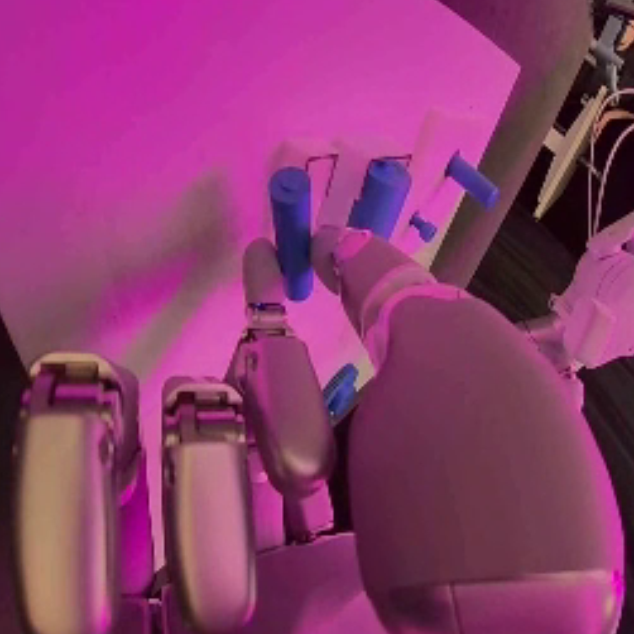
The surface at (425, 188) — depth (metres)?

0.241

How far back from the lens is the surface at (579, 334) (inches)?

10.8

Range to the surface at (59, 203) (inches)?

3.1

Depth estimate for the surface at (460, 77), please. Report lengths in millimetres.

196

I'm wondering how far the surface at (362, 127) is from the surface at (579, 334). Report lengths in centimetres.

27.9

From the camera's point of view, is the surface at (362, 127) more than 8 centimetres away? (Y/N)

Y

